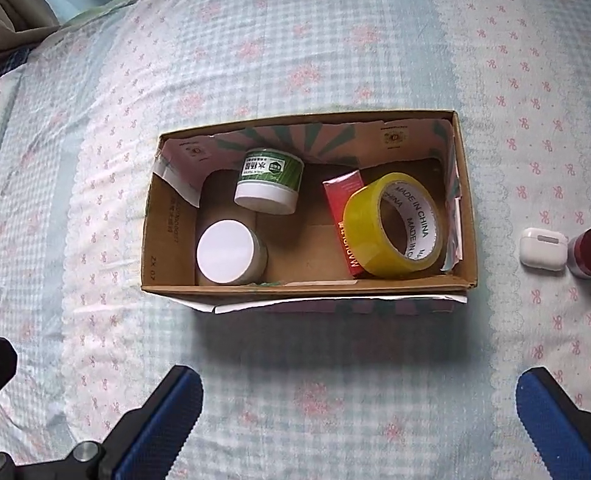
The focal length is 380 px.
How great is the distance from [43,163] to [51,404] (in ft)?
1.452

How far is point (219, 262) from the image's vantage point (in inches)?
15.56

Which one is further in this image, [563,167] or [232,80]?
[232,80]

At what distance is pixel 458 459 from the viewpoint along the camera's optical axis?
313 millimetres

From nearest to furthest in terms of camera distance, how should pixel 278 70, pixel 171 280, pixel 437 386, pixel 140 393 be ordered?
pixel 437 386 < pixel 171 280 < pixel 140 393 < pixel 278 70

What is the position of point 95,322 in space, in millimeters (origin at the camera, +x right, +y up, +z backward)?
(-298, -113, -481)

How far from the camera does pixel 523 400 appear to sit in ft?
0.306

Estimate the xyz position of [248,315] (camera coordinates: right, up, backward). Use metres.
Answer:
(-0.055, -0.085, -0.418)

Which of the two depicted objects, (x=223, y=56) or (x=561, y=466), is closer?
(x=561, y=466)

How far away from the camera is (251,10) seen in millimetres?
537

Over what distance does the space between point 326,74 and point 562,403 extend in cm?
47.5

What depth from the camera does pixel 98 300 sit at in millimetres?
487

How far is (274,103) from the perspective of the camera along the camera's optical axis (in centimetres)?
47.6

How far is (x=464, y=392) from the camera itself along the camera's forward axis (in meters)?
0.335

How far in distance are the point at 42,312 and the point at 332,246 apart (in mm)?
504

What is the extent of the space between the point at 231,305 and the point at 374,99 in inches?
11.78

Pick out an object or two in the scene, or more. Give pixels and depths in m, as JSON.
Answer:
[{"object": "yellow tape roll", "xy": [395, 224], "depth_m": 0.394}, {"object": "checked bedspread", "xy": [356, 427], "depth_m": 0.355}, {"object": "white earbud case", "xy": [543, 249], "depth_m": 0.332}, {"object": "white-lid jar", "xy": [228, 252], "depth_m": 0.395}, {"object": "green-label jar", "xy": [269, 181], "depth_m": 0.379}, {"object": "box", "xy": [154, 239], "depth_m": 0.379}]

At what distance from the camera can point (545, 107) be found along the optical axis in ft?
1.228
